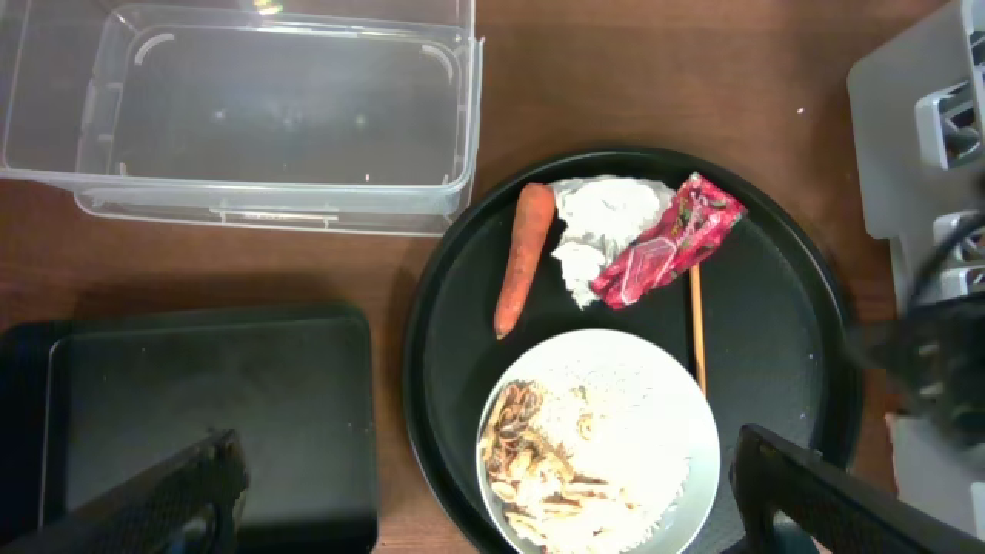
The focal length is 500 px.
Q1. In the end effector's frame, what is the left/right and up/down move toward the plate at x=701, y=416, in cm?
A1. Right: 16.3 centimeters, then down: 19.6 centimeters

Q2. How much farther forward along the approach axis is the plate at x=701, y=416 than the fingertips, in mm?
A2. Approximately 232 millimeters

